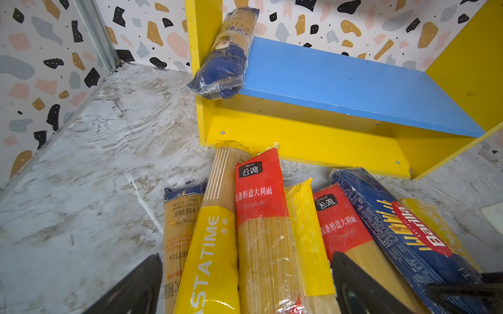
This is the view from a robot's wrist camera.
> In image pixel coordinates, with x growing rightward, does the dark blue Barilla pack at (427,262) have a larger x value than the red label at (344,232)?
yes
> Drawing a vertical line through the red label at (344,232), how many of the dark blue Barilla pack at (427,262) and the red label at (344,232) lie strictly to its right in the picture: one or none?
one
